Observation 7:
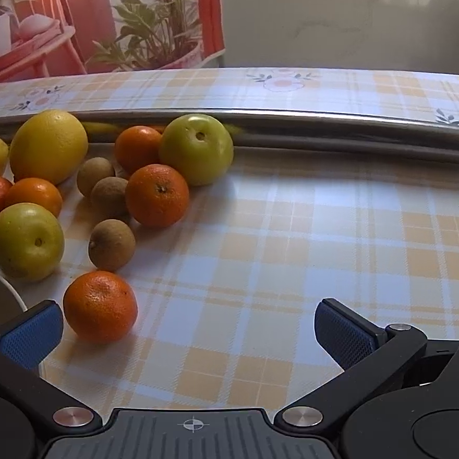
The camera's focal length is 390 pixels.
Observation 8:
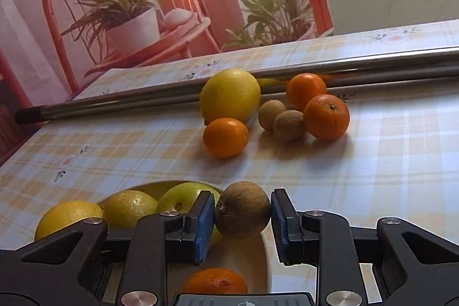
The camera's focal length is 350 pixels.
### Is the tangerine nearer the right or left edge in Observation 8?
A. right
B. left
A

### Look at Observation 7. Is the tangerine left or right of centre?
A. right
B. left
B

